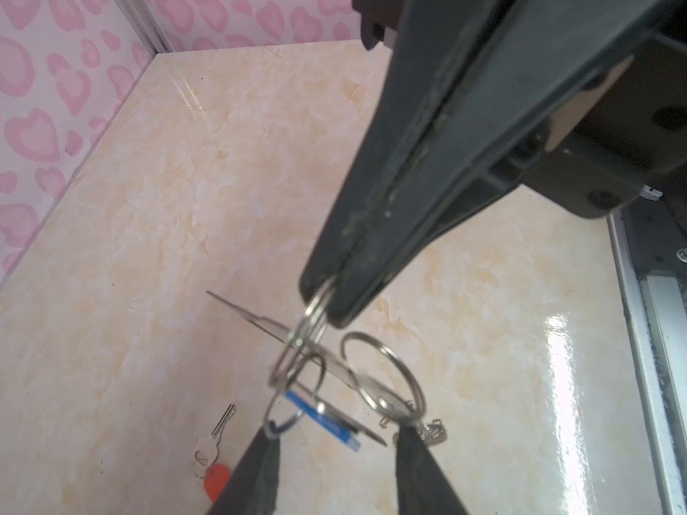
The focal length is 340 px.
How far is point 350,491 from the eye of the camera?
0.908ft

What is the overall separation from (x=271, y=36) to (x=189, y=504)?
2.239 feet

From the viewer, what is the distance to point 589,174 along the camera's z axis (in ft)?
0.32

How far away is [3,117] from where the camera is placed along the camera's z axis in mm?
446

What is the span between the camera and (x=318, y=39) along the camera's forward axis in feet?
2.04

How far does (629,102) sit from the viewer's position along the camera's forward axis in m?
0.08

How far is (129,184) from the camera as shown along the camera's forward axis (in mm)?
483

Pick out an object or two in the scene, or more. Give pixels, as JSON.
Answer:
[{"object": "red-tagged key", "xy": [217, 475]}, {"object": "blue-tagged key", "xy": [324, 418]}]

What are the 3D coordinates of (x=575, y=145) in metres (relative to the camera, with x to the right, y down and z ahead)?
(0.064, -0.029, 0.095)

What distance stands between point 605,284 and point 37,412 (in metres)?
0.57

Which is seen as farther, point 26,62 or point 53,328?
point 26,62

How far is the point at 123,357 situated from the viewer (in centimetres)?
36.2

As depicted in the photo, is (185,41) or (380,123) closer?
(380,123)

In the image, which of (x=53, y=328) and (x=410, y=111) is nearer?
(x=410, y=111)

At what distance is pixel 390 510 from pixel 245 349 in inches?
7.15

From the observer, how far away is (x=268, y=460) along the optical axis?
0.264 feet

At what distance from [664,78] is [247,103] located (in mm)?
530

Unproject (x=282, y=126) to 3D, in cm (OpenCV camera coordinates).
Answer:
(-8.9, -17.7, 48.1)
